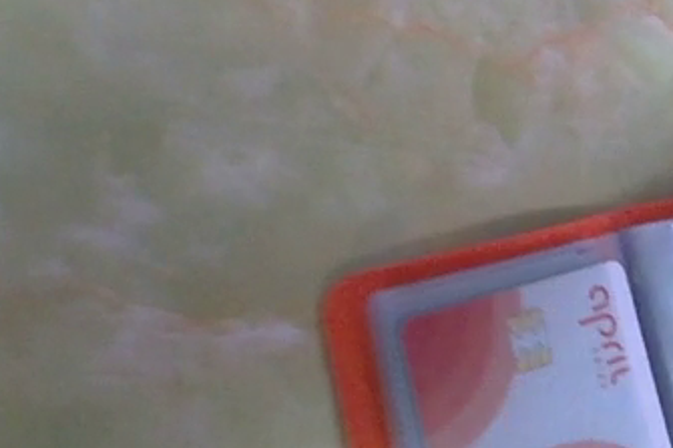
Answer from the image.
(1) Tell me whether the jaws would still fall short of the orange folding card holder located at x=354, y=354 once pushed 2 cm along their axis. True or false?
Solution: true
(2) side-to-side offset of the orange folding card holder from fingertips
Solution: 0.6 cm right
